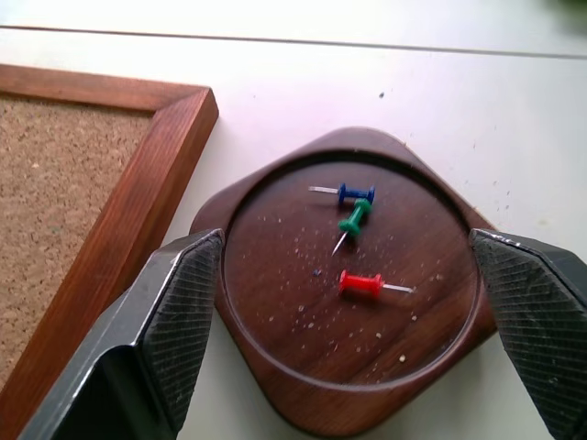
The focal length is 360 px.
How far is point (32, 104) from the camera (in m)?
0.167
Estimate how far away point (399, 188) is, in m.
0.135
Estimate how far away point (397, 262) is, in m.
0.121
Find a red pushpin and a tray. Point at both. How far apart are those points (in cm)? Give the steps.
Red pushpin: at (349, 281), depth ≈ 11.8 cm
Tray: at (337, 361), depth ≈ 10.6 cm
Difference in the image plane ≈ 2.2 cm
Depth difference = 11.8 - 10.6 = 1.2 cm
Distance = sqrt(difference in the image plane^2 + depth difference^2) = sqrt(2.2^2 + 1.2^2) = 2.5 cm
